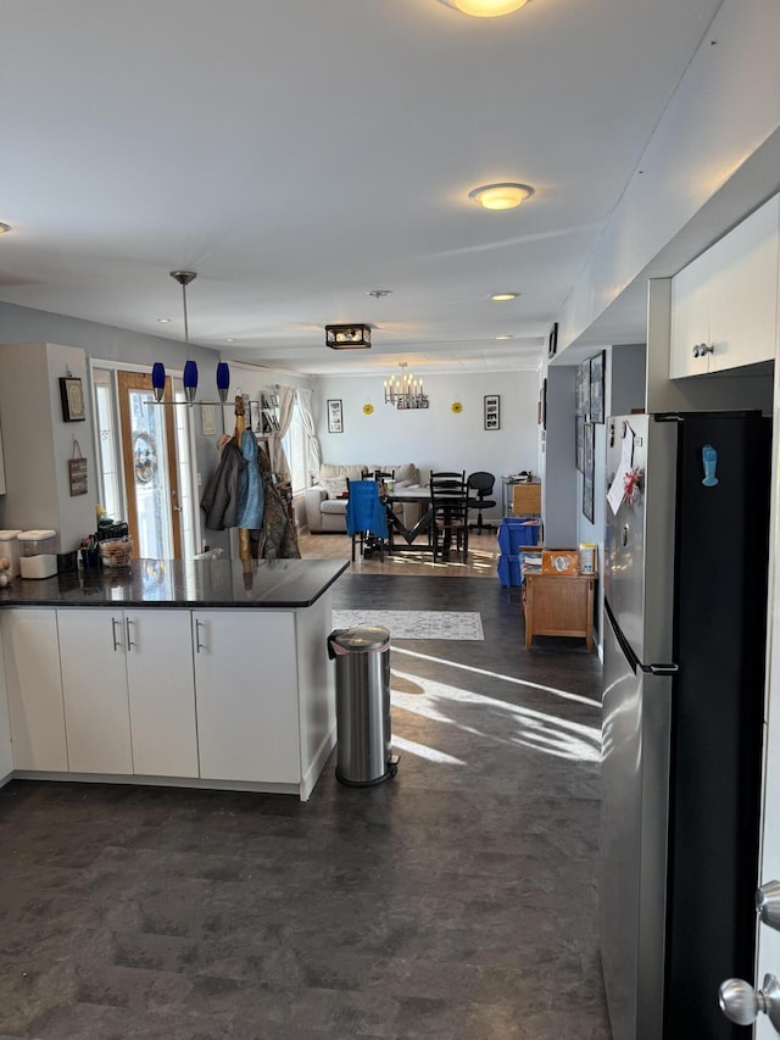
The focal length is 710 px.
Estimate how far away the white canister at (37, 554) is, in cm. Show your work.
Opposite edges: (37, 529), (37, 580)
Real size ≈ 25.9 cm
Size in the image = 580 - 529 = 51 px
Distance from the camera = focal length × real size / size in the image = 710 × 25.9 / 51 = 360.6 cm
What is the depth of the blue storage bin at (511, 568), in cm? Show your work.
Opposite edges: (509, 554), (509, 588)
Real size ≈ 33.6 cm
Size in the image = 588 - 554 = 34 px
Distance from the camera = focal length × real size / size in the image = 710 × 33.6 / 34 = 701.6 cm
